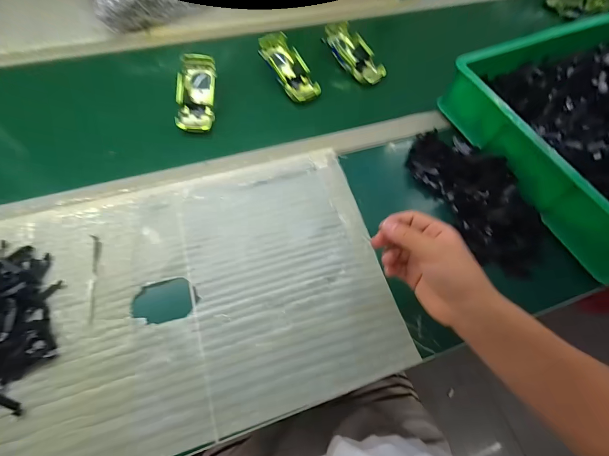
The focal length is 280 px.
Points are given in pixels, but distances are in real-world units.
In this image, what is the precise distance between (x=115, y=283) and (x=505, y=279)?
18.80 inches

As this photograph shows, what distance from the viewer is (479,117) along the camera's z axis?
1.367ft

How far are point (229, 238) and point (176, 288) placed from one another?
8.6 cm

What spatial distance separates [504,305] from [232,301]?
0.269 metres

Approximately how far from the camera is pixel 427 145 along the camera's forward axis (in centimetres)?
43.3

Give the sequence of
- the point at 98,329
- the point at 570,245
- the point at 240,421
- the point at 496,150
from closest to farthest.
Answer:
1. the point at 240,421
2. the point at 98,329
3. the point at 570,245
4. the point at 496,150

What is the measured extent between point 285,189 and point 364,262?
0.493 feet

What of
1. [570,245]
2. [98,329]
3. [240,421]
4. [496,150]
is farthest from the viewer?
[496,150]

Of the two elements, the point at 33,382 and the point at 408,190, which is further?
the point at 408,190

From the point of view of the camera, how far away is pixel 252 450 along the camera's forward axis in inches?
15.19

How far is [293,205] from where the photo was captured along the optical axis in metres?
0.395

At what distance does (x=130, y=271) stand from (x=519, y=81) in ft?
2.140

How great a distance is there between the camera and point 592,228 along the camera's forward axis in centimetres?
33.3

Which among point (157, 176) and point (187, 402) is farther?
point (157, 176)

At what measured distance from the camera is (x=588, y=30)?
465 mm

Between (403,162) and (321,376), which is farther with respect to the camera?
(403,162)

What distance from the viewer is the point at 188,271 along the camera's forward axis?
0.341m

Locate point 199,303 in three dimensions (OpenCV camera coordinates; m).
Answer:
(-0.121, 0.087, 0.326)

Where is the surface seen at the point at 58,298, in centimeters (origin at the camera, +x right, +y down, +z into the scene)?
(-27.5, 7.9, 31.6)

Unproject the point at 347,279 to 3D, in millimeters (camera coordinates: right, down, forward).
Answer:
(53, 63, 346)

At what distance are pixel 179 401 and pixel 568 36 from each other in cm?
75.4

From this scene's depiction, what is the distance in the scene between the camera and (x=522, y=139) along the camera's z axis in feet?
1.207

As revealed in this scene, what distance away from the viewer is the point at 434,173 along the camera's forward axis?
40.2cm
